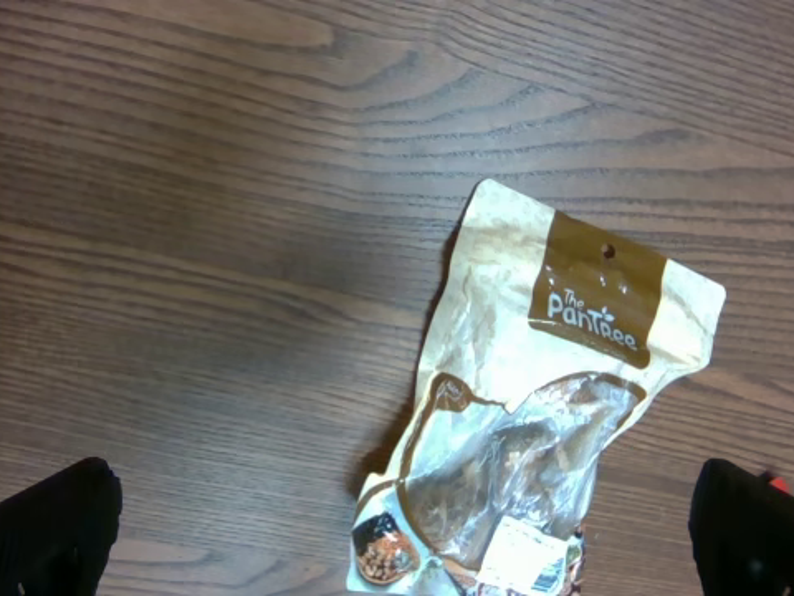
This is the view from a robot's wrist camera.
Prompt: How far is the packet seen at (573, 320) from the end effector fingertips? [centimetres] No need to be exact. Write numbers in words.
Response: Nineteen centimetres

